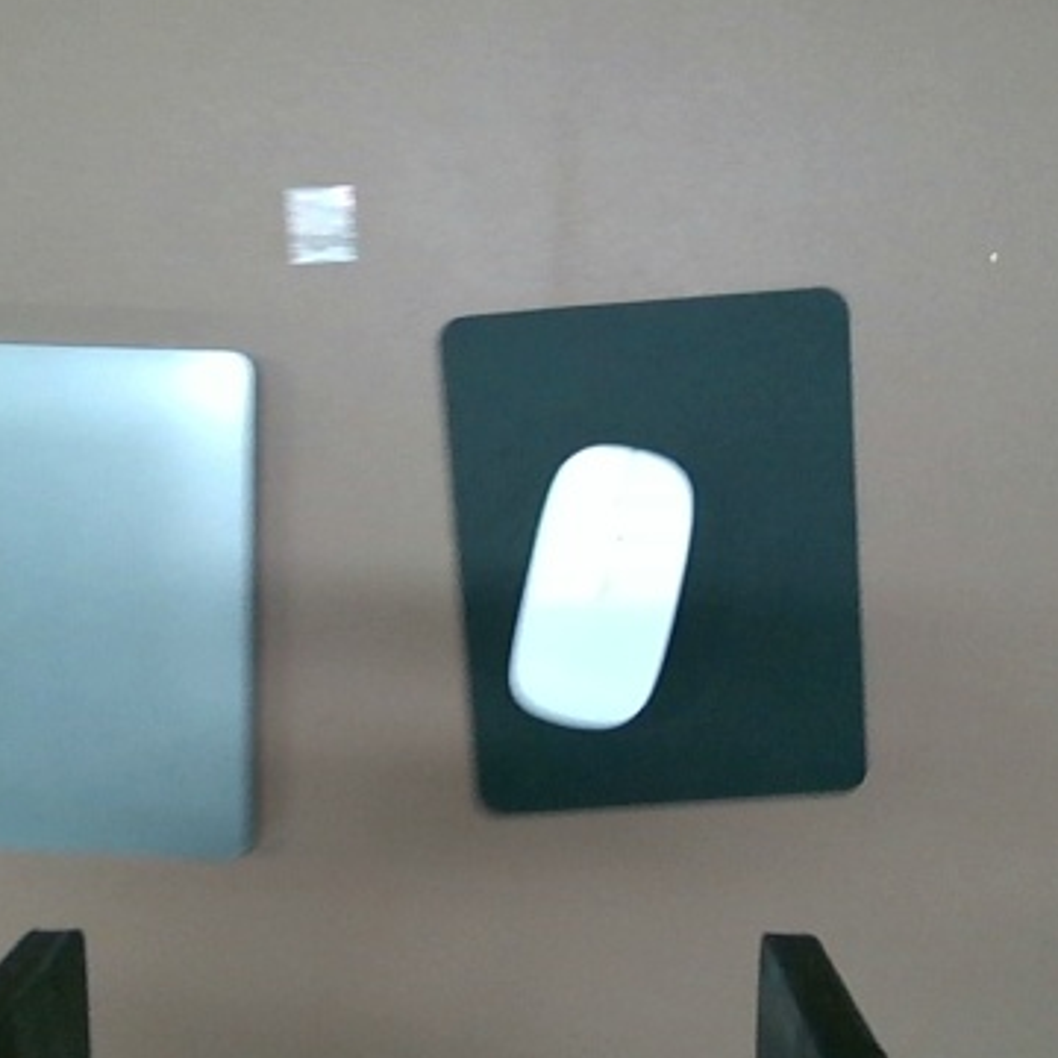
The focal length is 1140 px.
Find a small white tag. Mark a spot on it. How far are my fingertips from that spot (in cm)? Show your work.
Where the fingertips would meet: pixel (425, 960), depth ≈ 16.4 cm
Small white tag: pixel (324, 227), depth ≈ 45.2 cm
Forward = object depth - fingertip depth = 45.2 - 16.4 = 28.8 cm
Right of the fingertips ≈ -5.8 cm
Down from the fingertips ≈ -18.2 cm
Straight-line distance = √(forward² + right² + down²) = √(28.8² + (-5.8)² + (-18.2)²) = 34.6 cm
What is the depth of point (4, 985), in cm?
13.3
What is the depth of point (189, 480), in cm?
45.6
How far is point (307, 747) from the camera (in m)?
0.48
